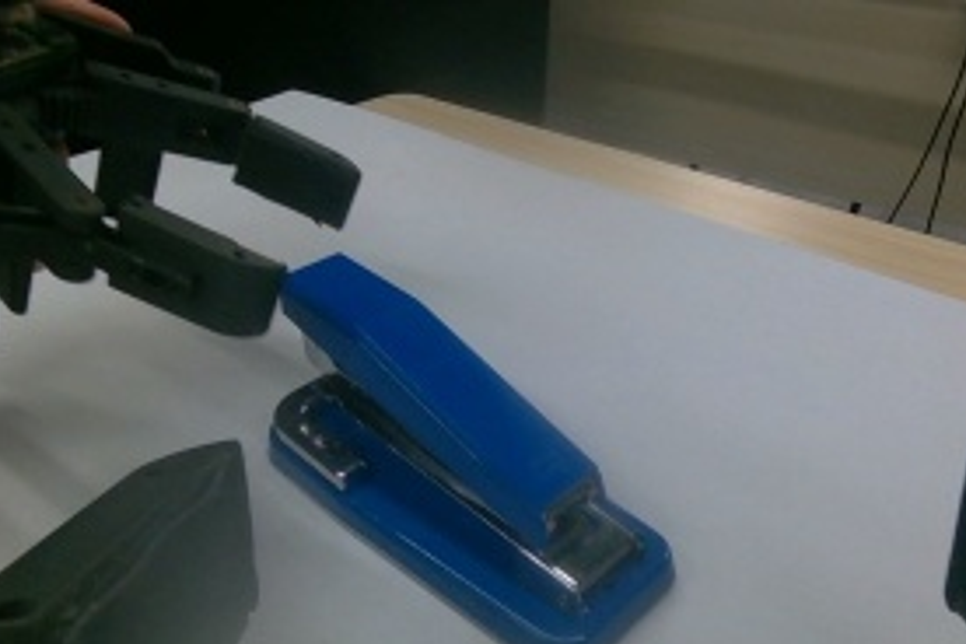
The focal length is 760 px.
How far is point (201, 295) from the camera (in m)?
0.19
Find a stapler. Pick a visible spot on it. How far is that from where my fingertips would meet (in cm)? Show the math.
Where the fingertips would meet: pixel (591, 463), depth ≈ 11.2 cm
Stapler: pixel (411, 439), depth ≈ 21.6 cm
Forward = object depth − fingertip depth = 21.6 − 11.2 = 10.4 cm
Right of the fingertips ≈ -4.3 cm
Down from the fingertips ≈ -0.1 cm
Straight-line distance = √(forward² + right² + down²) = √(10.4² + (-4.3)² + (-0.1)²) = 11.3 cm
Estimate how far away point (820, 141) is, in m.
1.36
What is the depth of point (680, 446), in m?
0.25
